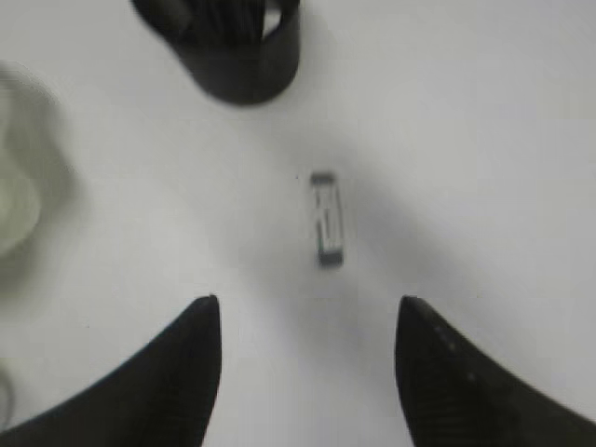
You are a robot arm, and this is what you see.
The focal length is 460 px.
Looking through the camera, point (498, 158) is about 30 centimetres away.
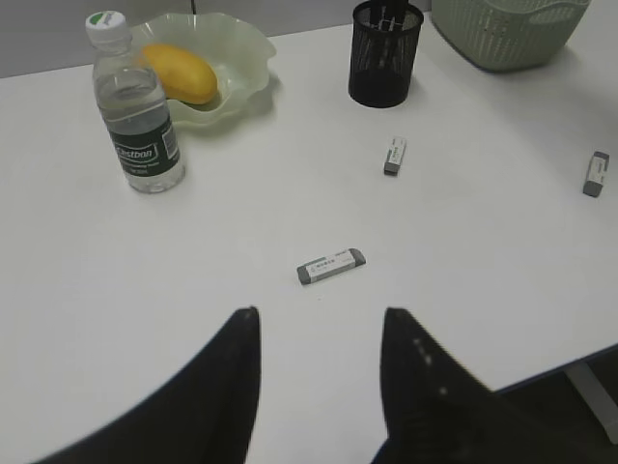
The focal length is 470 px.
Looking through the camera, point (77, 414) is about 34 centimetres away.
